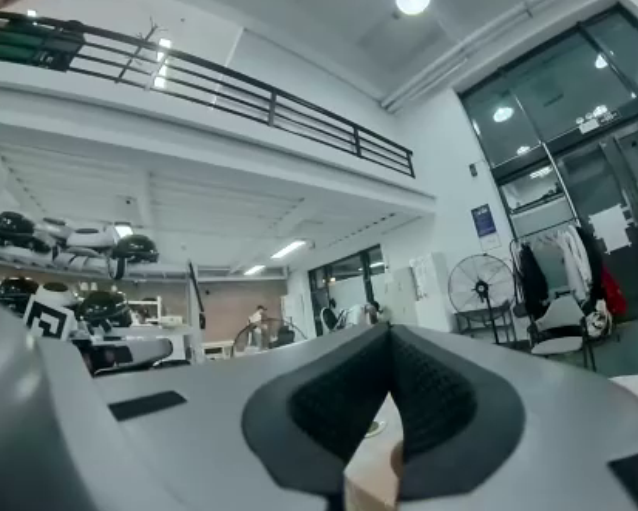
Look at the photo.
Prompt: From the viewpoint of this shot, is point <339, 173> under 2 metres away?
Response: No.

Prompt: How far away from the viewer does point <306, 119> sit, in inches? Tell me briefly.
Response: The distance from the camera to point <306, 119> is 115.3 inches.

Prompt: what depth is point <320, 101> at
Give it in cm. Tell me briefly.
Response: In this image, the depth of point <320, 101> is roughly 333.3 centimetres.

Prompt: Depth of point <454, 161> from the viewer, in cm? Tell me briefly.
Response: The camera sees point <454, 161> at a depth of 342.3 centimetres.

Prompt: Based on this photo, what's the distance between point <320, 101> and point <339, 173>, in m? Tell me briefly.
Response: The direct distance between point <320, 101> and point <339, 173> works out to 1.677 metres.

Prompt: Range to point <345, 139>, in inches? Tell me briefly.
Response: In camera coordinates, point <345, 139> has a depth of 126.1 inches.

